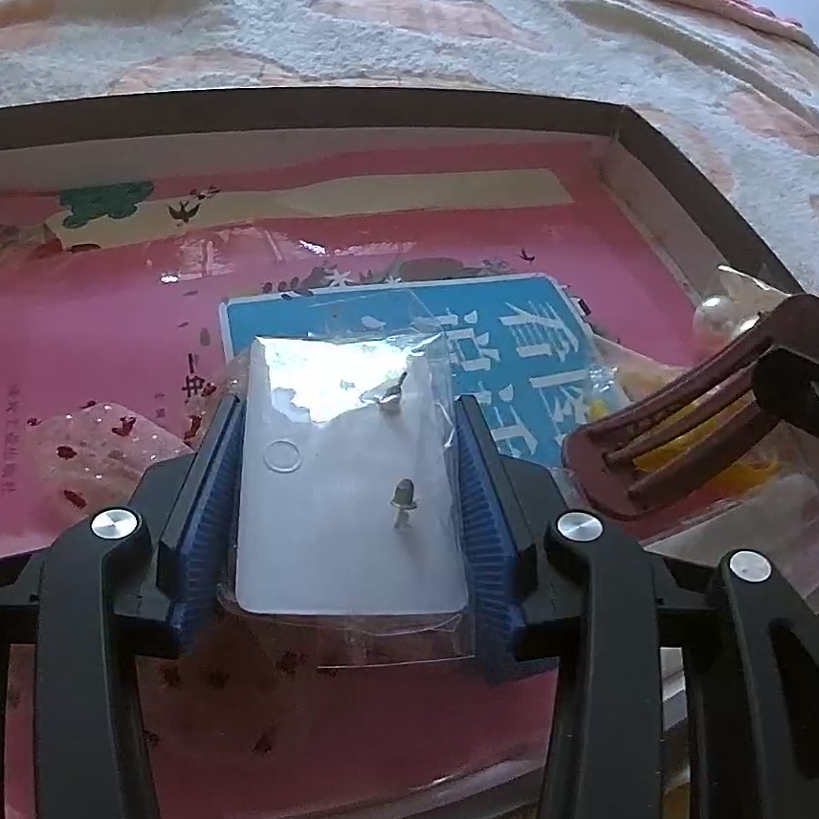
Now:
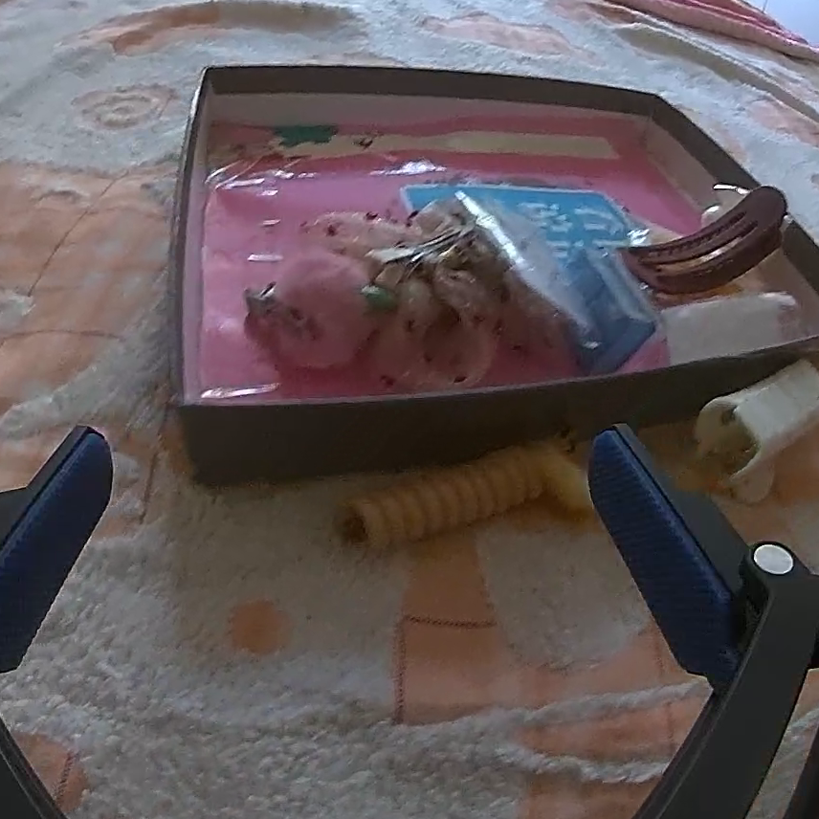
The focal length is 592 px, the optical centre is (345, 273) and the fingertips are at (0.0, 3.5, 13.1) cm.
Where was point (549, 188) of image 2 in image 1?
[465, 278]
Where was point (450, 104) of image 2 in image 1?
[325, 138]
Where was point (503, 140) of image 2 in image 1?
[400, 186]
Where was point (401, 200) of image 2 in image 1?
[217, 332]
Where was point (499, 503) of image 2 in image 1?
out of view
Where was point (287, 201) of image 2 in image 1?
[45, 341]
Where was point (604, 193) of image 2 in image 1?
[549, 276]
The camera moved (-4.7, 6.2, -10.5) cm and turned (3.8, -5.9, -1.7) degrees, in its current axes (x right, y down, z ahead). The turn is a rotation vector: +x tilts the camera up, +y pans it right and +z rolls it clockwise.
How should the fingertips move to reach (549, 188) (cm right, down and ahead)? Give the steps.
Same point in image 1: (465, 278)
Lens distortion: small
With the camera's turn undone = (465, 278) rotated by (-3.8, 5.9, 1.7) degrees = (530, 323)
Disparity in y = 323 − 188 = 135 px
Pixels from centre = 323 − 273 = 50 px
Depth = (focal length × move down − pixels from centre × move ahead) / disparity = (592 × 6.2 − 50 × (-10.5)) / 135 = (3670.4 − (-525)) / 135 = 4195.4 / 135 = 31.1 cm
Right of the camera ≈ 11.3 cm
Down from the camera ≈ -4.7 cm
From the fingertips = (right, down, depth) − fingertips = (11.3, -4.7, 31.1) − (0.0, 3.5, 13.1) = (11.3, -8.2, 18.0) cm
Is that point where the fingertips would close? no
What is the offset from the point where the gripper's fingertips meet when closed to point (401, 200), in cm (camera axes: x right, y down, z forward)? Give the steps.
Same point in image 1: (217, 332)
Lens distortion: small
With the camera's turn undone = (217, 332) rotated by (-3.8, 5.9, 1.7) degrees = (277, 368)
Disparity in y = 368 − 200 = 168 px
Pixels from centre = 368 − 273 = 95 px
Depth = (focal length × move down − pixels from centre × move ahead) / disparity = (592 × 6.2 − 95 × (-10.5)) / 168 = (3670.4 − (-997.5)) / 168 = 4667.9 / 168 = 27.8 cm
Right of the camera = (x − centre x) × depth / focal length = (401 − 345) × 27.8 / 592 = 2.6 cm
Down from the camera = (y − centre y) × depth / focal length = (200 − 273) × 27.8 / 592 = -3.4 cm
From the fingertips = (right, down, depth) − fingertips = (2.6, -3.4, 27.8) − (0.0, 3.5, 13.1) = (2.6, -6.9, 14.7) cm
Is that point where the fingertips would close? no
